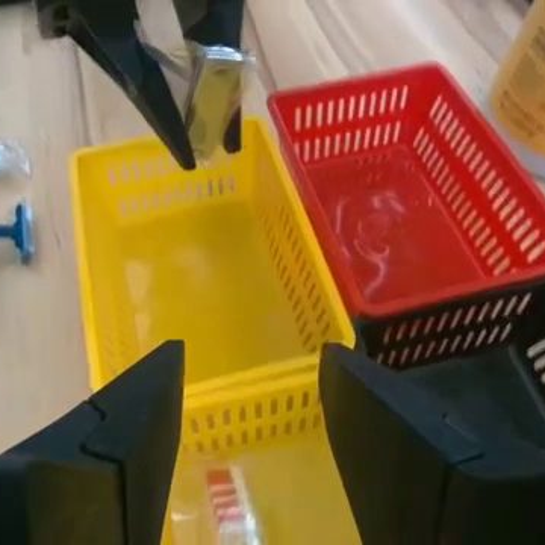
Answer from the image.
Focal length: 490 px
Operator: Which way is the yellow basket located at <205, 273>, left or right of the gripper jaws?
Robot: left
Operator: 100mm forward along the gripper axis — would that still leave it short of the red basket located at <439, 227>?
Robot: yes
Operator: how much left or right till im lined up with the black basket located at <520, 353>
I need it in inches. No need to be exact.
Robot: 6in to the right
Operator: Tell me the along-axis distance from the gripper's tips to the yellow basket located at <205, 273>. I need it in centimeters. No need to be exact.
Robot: 18cm
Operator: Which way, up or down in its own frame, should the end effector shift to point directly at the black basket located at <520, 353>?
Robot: down
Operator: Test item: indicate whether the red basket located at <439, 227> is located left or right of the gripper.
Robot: right
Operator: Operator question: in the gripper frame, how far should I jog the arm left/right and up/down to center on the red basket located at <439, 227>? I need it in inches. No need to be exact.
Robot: 5in to the right, 1in down
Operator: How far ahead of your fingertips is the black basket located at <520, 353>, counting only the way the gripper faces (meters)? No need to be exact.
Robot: 0.13m
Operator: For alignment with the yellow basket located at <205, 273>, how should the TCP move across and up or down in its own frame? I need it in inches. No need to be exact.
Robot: 1in to the left, 2in down
